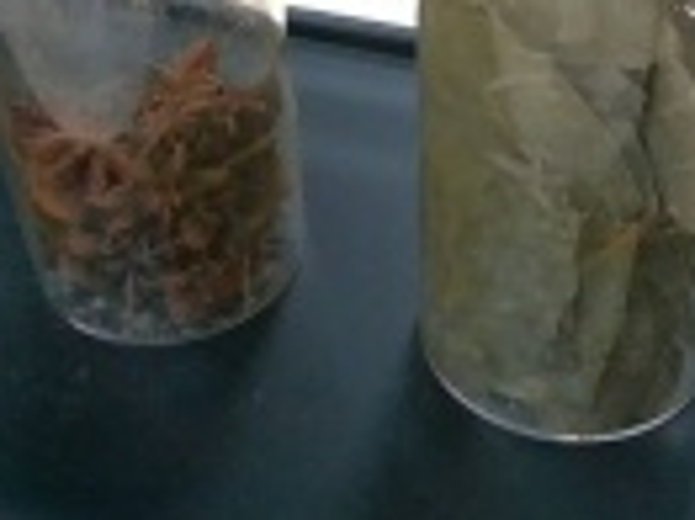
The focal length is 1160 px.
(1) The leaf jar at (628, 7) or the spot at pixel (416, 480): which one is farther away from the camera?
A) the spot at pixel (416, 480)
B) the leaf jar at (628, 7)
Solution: A)
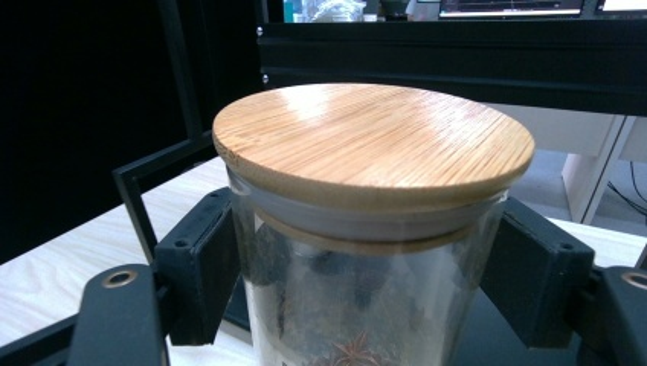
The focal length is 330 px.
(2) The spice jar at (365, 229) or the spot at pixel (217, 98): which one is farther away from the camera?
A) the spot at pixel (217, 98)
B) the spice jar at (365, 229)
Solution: A)
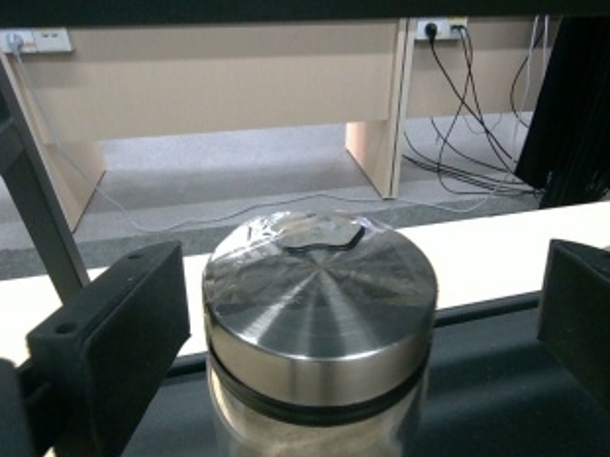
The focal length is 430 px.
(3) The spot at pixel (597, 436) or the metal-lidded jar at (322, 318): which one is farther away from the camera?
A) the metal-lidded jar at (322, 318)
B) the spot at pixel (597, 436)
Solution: B)
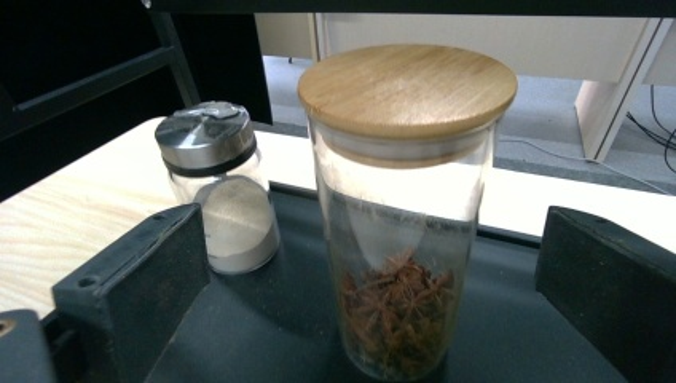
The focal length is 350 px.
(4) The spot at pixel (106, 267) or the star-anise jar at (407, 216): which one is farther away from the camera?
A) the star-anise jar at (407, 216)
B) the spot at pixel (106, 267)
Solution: A)
